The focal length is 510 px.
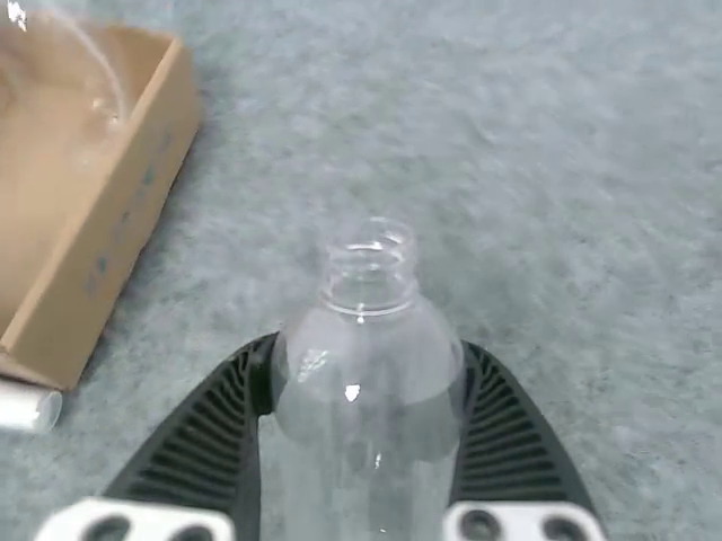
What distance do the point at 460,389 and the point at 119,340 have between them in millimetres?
168

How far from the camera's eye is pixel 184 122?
248mm

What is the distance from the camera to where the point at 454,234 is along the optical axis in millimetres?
251

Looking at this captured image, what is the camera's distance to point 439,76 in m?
0.29

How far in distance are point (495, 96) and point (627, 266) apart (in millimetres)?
114

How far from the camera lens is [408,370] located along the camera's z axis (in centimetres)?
11.6

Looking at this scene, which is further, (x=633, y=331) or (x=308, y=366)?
(x=633, y=331)

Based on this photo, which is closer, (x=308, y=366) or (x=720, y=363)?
(x=308, y=366)

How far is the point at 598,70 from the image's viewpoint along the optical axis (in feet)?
0.97

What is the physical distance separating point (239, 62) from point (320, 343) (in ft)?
0.72

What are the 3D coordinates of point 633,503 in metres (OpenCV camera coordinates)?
(0.113, 0.095, 0.207)

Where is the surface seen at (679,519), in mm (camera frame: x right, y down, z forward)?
(131, 101, 205)

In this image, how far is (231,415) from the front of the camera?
10.4 centimetres

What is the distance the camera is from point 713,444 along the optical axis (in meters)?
0.21

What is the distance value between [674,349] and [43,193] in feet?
0.99

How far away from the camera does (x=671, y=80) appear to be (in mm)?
297

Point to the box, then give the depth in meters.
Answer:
(90,227), 0.193 meters
